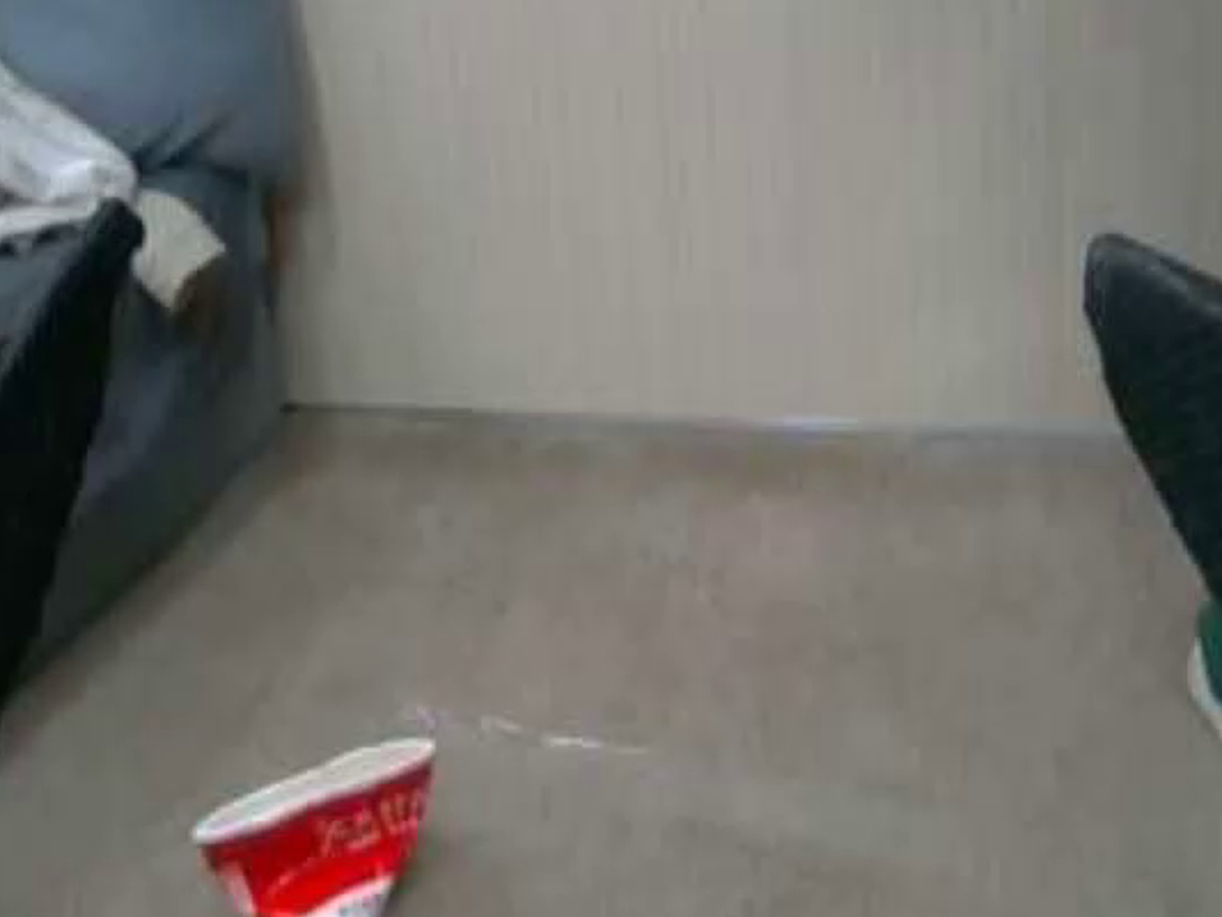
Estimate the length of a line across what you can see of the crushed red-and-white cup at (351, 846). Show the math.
Actual size ≈ 13.0 cm
Endpoints: (232, 898), (423, 816)
Apparent size = √((423 − 232)² + (898 − 816)²) = 208 px
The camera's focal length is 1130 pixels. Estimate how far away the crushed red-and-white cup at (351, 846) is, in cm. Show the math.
Depth = focal length × actual size ÷ apparent size = 1130 × 13.0 ÷ 208 = 70.6 cm
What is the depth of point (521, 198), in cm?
122.2
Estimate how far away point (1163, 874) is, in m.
0.68
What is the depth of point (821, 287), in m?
1.13
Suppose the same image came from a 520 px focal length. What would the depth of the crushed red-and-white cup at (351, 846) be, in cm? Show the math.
Depth = focal length × actual size ÷ apparent size = 520 × 13.0 ÷ 208 = 32.5 cm
